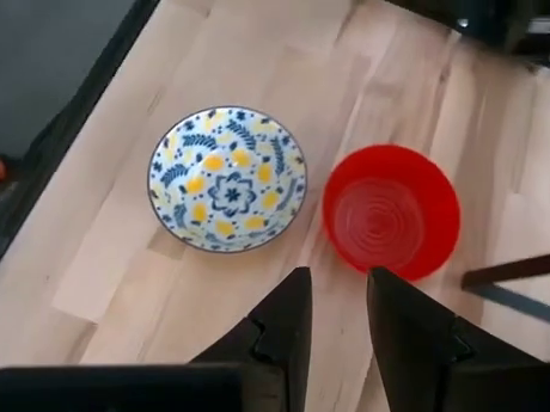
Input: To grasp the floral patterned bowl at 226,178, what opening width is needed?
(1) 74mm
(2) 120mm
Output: (2)
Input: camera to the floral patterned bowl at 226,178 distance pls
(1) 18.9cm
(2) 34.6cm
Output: (2)
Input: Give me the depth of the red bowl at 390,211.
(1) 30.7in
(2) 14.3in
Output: (2)
